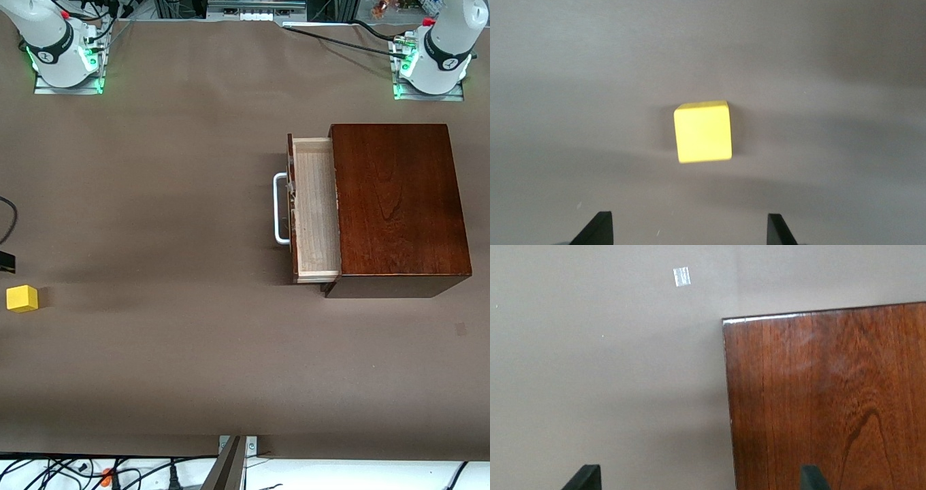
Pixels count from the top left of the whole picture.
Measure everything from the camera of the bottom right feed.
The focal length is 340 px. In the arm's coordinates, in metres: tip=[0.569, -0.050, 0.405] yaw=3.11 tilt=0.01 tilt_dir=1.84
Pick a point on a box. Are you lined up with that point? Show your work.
Box: pixel (842, 421)
Going straight down, the gripper lands at: (715, 358)
Offset right in the picture ≈ 0.142 m
Offset up in the picture ≈ -0.045 m
Picture right, in the arm's axes = (cos(yaw), sin(yaw)) = (cos(3.11), sin(3.11)) = (-1.000, 0.032)
Picture up, in the arm's axes = (-sin(yaw), cos(yaw)) = (-0.032, -1.000)
Move = offset right × picture right + offset up × picture up = 0.142 × (-1.000, 0.032) + (-0.045) × (-0.032, -1.000) = (-0.141, 0.050) m
Goal = tip + move = (0.569, -0.050) + (-0.141, 0.050) = (0.428, 0.000) m
Length of the move = √((-0.141)² + 0.050²) = 0.150 m
Lined up (within 0.02 m)? 0.150 ≥ 0.02, so no
